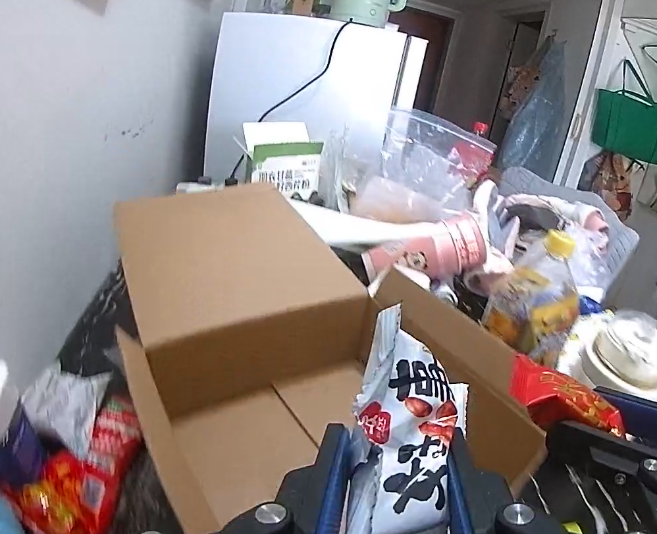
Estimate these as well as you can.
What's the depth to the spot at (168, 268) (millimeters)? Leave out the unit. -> 379
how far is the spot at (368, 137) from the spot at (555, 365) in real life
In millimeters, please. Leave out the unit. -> 773
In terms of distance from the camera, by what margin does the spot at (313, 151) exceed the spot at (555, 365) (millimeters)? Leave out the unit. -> 301
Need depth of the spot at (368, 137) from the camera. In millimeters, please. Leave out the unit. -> 1000
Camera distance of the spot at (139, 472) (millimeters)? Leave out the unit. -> 282
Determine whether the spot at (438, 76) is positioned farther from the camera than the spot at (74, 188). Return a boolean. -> True
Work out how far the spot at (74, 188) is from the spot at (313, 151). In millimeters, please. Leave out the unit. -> 391
